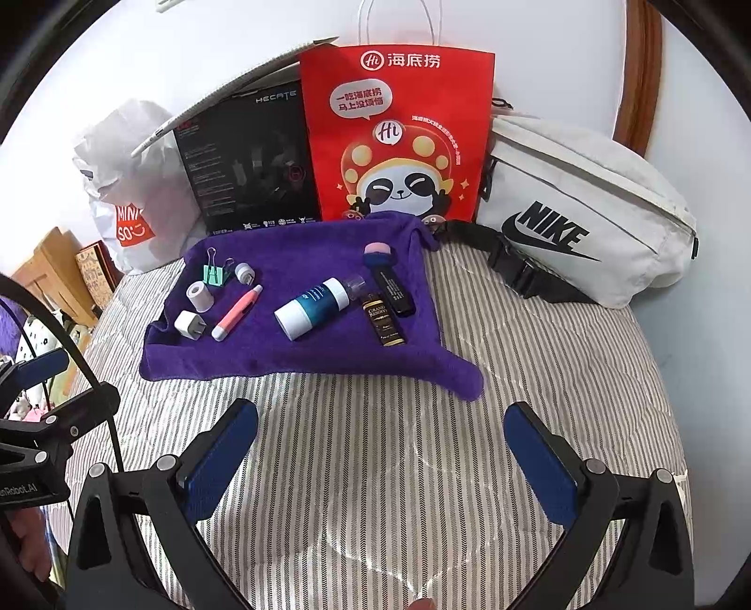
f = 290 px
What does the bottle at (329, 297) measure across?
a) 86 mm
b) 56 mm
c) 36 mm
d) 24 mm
c) 36 mm
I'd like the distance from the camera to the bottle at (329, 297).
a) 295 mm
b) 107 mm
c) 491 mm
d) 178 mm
a) 295 mm
